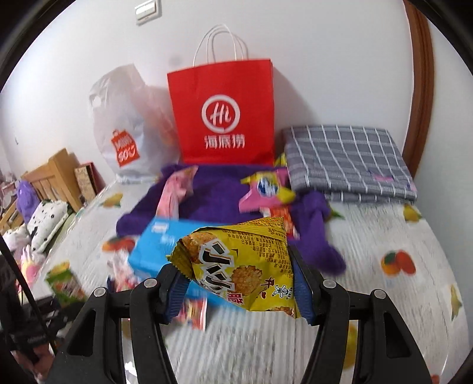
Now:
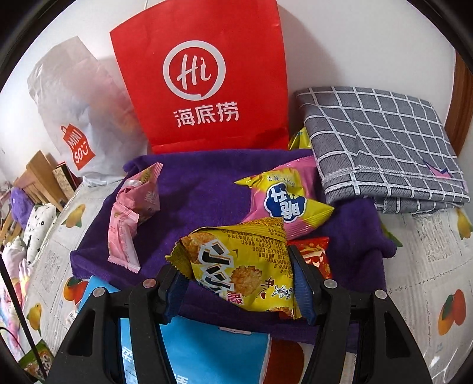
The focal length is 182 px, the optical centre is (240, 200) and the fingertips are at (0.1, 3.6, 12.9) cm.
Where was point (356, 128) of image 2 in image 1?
[317, 152]
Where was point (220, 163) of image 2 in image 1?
[230, 172]
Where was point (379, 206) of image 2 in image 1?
[327, 197]
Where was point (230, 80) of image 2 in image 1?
[241, 123]
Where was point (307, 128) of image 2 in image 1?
[285, 153]
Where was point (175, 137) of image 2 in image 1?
[202, 153]
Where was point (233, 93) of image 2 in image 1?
[242, 130]
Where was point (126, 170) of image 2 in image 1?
[163, 171]
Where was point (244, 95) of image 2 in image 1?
[249, 132]
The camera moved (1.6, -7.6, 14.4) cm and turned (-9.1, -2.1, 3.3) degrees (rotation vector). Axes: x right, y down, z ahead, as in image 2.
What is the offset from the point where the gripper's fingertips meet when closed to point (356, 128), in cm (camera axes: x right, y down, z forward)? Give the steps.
Match in image 1: (317, 152)
Lens distortion: too large to triangulate
Depth by eye ≈ 20.3 cm
Right of the camera ≈ 16.3 cm
Down from the camera ≈ -10.1 cm
From the fingertips = (right, down, depth) − fingertips = (16.3, -10.1, 20.3) − (0.1, 3.6, 12.9) = (16.2, -13.7, 7.4) cm
Would the fingertips close on that exact spot? no
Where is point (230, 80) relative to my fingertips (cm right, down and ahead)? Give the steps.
Match in image 1: (241, 123)
Lens distortion: too large to triangulate
Depth by eye ≈ 18.1 cm
Right of the camera ≈ -1.2 cm
Down from the camera ≈ -14.2 cm
From the fingertips = (right, down, depth) − fingertips = (-1.2, -14.2, 18.1) − (0.1, 3.6, 12.9) = (-1.3, -17.8, 5.2) cm
Would the fingertips close on that exact spot? no
